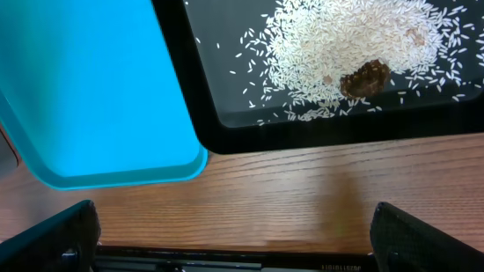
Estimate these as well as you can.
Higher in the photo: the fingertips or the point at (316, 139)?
the point at (316, 139)
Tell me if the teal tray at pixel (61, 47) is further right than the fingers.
no
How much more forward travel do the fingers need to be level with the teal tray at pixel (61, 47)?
about 266 millimetres
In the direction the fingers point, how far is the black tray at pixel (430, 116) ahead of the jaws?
about 160 millimetres
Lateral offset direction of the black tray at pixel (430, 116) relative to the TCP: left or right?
right
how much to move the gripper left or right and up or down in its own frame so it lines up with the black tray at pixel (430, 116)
right by 177 millimetres, down by 38 millimetres
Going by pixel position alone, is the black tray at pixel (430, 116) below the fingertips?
no
